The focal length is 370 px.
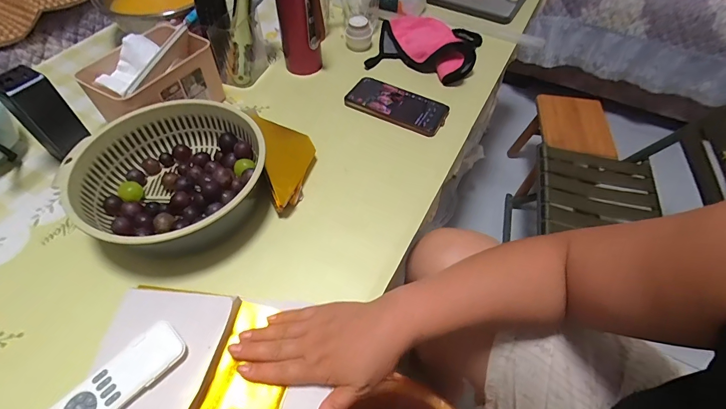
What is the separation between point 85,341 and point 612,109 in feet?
5.474

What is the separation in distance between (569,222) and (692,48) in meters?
0.843

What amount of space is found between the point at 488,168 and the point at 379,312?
93.1 centimetres

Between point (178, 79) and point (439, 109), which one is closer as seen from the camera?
point (178, 79)

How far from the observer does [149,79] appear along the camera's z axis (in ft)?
1.715

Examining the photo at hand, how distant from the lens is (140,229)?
17.30 inches

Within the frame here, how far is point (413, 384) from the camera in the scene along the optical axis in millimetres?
562

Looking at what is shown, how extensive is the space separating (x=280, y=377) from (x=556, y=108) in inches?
44.55

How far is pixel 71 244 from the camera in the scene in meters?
0.460

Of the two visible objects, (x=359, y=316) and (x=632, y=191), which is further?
(x=632, y=191)

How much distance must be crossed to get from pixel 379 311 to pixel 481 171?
0.896m

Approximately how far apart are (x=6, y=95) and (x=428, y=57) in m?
0.594

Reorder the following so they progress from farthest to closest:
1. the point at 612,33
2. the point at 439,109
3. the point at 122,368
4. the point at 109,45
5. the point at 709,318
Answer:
the point at 612,33
the point at 109,45
the point at 439,109
the point at 122,368
the point at 709,318

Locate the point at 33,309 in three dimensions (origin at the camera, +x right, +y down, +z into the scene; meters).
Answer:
(-0.369, 0.117, 0.412)

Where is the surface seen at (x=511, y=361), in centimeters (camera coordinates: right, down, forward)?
(17.1, 18.0, 42.4)

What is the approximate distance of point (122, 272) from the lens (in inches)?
17.30

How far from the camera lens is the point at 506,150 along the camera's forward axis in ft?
4.246

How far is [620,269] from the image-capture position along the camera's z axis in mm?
304

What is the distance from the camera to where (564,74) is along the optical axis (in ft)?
4.367

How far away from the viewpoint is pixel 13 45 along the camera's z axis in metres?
0.959

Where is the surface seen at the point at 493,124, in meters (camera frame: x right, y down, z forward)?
(0.509, -0.313, 1.432)

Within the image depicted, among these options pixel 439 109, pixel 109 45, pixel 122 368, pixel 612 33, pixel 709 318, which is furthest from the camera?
pixel 612 33

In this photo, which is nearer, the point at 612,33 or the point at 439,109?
the point at 439,109
